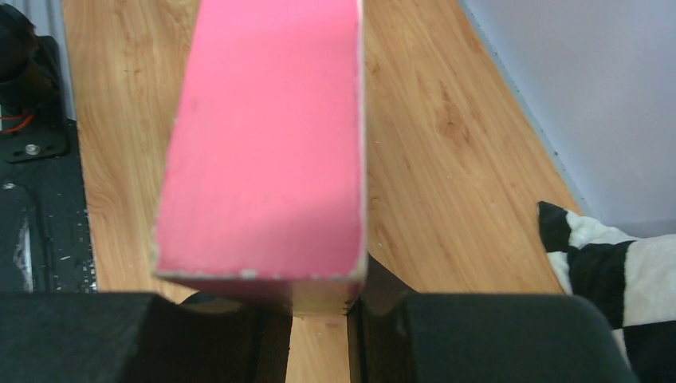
Pixel (x=77, y=176) — depth?
=> 44.2 centimeters
What's the range from the camera to pixel (x=567, y=286)?
=> 49.4 centimeters
Tell me which of pixel (x=593, y=167) and pixel (x=25, y=230) is more distant from the lens.
=> pixel (x=593, y=167)
Any idea how far pixel (x=25, y=230) is from pixel (x=593, y=167)?
=> 81.4 centimeters
